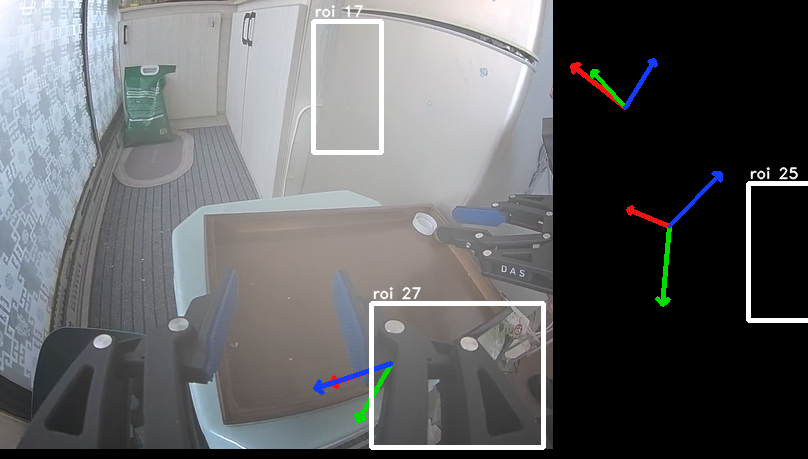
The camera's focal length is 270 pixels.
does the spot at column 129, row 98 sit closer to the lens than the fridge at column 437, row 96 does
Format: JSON {"result": false}
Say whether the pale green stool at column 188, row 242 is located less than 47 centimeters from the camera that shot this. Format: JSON {"result": true}
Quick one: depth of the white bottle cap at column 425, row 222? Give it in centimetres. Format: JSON {"result_cm": 28.1}
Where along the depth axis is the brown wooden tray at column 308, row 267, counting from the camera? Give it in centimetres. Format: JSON {"result_cm": 22.7}
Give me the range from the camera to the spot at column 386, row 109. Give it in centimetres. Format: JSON {"result_cm": 36.3}
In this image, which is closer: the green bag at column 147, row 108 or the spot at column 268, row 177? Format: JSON {"result": "spot at column 268, row 177"}
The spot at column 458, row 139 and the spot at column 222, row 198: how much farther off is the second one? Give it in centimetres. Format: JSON {"result_cm": 71.1}
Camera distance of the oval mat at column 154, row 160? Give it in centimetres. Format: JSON {"result_cm": 110.2}
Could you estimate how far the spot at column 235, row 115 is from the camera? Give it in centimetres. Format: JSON {"result_cm": 113.0}
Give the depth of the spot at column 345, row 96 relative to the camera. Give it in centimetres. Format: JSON {"result_cm": 45.9}
